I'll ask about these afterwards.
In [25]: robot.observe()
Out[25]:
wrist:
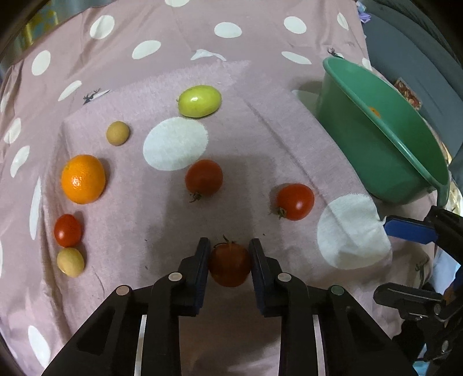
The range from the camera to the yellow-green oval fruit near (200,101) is 0.16 m.
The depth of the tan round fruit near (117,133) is 0.15 m.
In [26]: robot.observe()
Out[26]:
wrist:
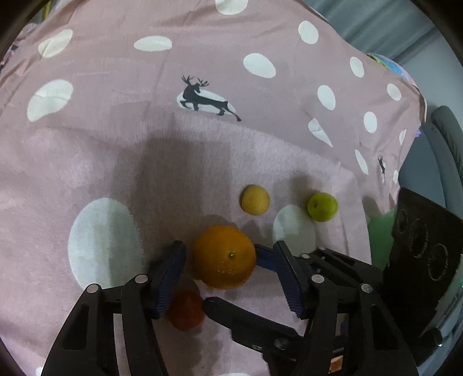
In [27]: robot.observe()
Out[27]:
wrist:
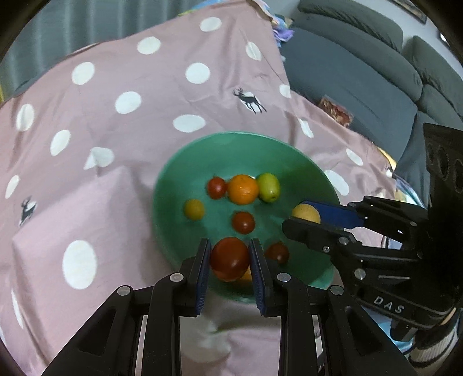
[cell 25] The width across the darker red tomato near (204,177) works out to 0.03 m.
